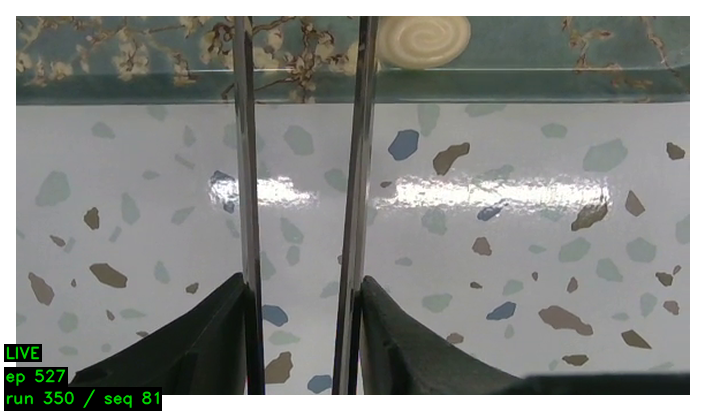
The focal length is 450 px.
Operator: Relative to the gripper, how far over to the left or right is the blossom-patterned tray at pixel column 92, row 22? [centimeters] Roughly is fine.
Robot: Left by 9 centimeters.
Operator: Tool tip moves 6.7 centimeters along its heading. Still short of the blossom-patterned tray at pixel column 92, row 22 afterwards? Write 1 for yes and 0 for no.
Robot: 1
